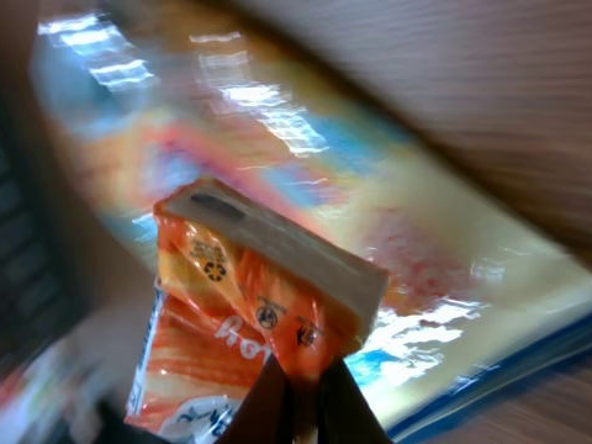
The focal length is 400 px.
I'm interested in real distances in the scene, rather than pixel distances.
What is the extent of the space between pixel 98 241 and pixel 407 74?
311 mm

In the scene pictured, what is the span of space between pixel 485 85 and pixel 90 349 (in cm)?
56.9

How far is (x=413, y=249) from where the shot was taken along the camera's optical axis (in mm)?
121

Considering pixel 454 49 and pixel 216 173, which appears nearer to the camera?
pixel 454 49

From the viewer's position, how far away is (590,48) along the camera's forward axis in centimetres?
8.7

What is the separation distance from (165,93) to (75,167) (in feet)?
0.69

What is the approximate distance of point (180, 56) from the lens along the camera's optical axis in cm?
13.8

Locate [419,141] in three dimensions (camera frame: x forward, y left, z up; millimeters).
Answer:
(121, -38, 25)

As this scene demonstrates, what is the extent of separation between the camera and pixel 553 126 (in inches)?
3.82

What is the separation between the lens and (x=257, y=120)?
5.25 inches

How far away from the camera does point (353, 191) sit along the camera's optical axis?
0.396 feet

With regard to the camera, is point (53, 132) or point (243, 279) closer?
point (243, 279)

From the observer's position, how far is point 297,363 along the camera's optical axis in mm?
78

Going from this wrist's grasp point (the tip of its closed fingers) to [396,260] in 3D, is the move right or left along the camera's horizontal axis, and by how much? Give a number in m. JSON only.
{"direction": "right", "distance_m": 0.029}

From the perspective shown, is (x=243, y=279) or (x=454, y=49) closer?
(x=243, y=279)

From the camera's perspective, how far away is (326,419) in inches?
2.51

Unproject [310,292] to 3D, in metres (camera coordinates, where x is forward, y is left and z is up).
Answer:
(0.078, -0.003, -0.014)

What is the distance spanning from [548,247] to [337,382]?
0.236ft

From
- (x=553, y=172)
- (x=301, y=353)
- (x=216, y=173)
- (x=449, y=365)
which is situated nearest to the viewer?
(x=301, y=353)

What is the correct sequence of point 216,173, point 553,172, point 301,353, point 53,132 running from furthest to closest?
point 53,132, point 216,173, point 553,172, point 301,353

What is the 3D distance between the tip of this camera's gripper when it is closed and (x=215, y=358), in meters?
0.02

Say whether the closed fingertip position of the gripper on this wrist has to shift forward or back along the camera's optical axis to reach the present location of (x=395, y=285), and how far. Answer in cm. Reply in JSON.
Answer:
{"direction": "forward", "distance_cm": 3.3}

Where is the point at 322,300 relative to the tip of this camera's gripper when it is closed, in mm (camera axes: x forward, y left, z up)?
(-18, -3, 19)

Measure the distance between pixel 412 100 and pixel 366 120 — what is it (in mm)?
15

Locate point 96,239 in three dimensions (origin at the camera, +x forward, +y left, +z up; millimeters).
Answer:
(346, 171, -15)

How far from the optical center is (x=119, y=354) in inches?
17.65

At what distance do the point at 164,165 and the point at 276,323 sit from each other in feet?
0.33
